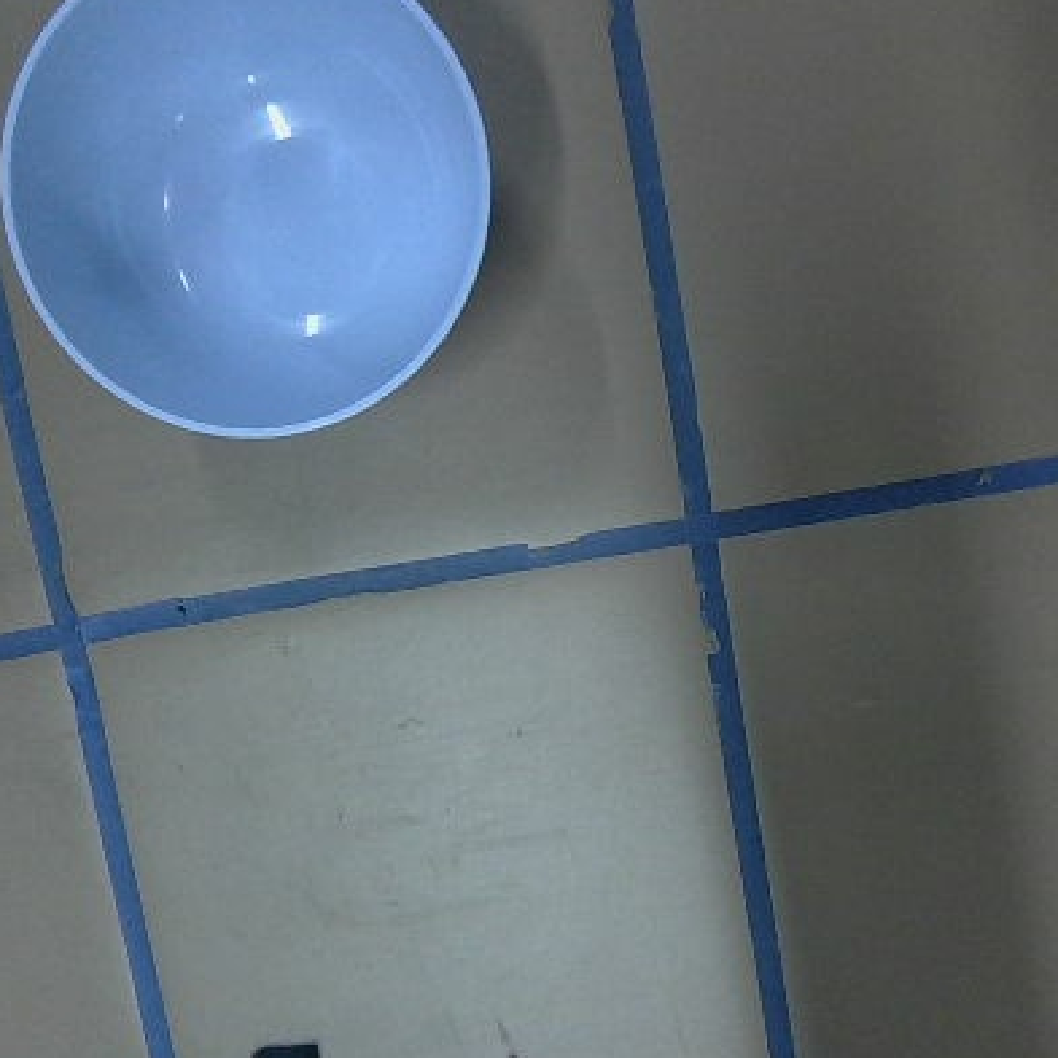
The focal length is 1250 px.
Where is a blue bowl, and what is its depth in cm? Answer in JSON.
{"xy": [249, 157], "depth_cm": 43.3}
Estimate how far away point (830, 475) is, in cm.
44.9
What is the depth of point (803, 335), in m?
0.443
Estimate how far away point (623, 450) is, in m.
0.452
